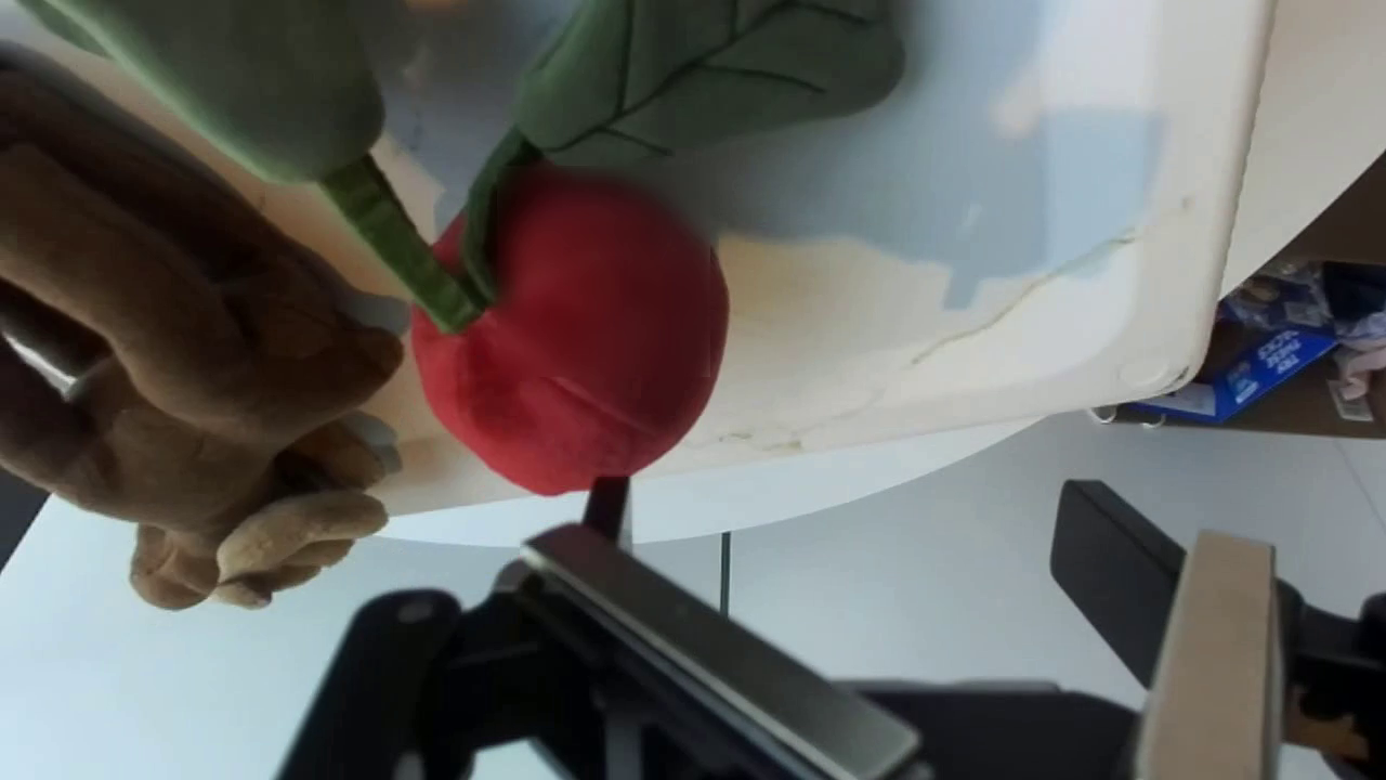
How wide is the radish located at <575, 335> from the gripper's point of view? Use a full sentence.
Measured across, the radish located at <575, 335> comes to 7.1 cm.
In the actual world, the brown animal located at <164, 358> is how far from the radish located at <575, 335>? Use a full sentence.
In the real scene, the brown animal located at <164, 358> and the radish located at <575, 335> are separated by 10.3 cm, point to point.
